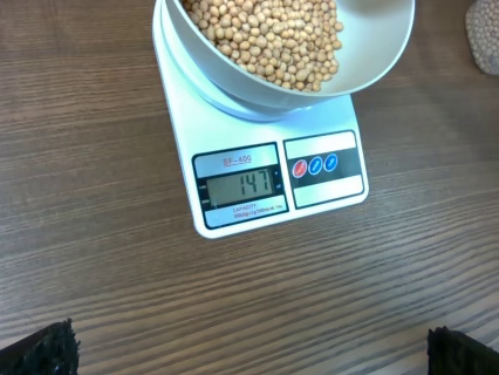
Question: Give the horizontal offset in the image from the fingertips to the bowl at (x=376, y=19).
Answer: 8 cm to the right.

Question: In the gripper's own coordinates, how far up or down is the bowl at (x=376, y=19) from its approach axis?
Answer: 8 cm up.

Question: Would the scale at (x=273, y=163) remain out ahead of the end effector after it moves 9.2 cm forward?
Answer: Yep.

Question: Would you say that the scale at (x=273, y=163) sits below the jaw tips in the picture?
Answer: Nope.

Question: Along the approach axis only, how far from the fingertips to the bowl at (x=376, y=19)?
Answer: 24 cm.

